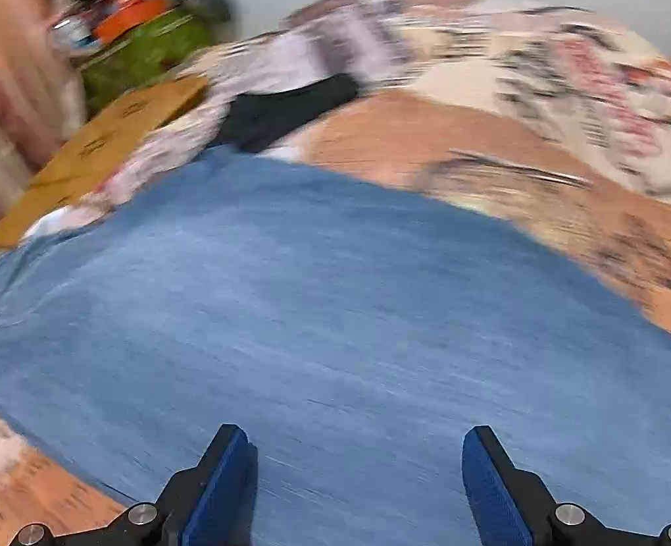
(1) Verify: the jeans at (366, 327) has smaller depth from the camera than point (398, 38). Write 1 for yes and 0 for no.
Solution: 1
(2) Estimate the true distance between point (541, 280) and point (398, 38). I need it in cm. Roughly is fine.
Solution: 54 centimeters
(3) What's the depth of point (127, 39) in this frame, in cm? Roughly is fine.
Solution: 121 centimeters
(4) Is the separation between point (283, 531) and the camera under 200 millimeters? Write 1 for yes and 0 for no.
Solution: 1
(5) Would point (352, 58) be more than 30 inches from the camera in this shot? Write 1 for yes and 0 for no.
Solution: 0
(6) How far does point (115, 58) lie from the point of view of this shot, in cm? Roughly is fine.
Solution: 127 centimeters
